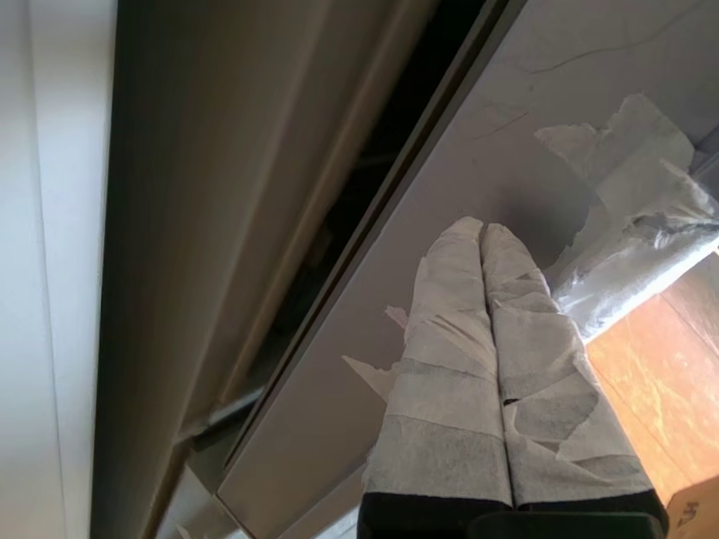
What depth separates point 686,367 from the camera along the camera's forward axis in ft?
5.929

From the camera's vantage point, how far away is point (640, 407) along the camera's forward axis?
1629 millimetres

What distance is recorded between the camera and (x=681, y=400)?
170.8 centimetres

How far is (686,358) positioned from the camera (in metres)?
1.839

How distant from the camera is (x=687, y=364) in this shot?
182.3 centimetres

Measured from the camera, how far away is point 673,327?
75.56 inches
